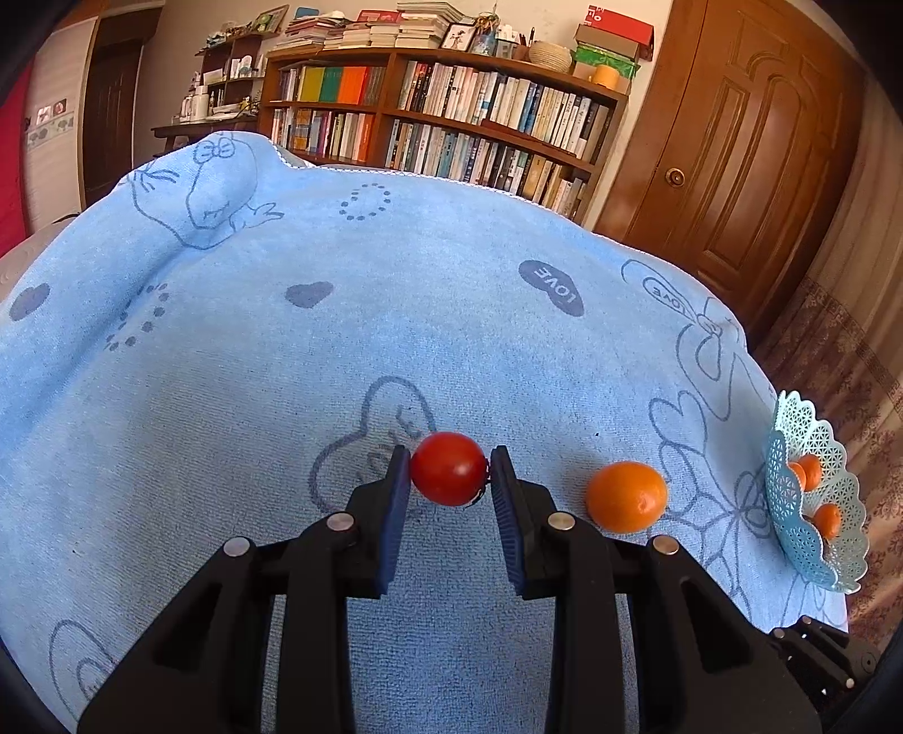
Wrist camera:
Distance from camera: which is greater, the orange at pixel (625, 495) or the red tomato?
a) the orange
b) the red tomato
a)
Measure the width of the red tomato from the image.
2.7 cm
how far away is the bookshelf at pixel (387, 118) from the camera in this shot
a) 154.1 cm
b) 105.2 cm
b)
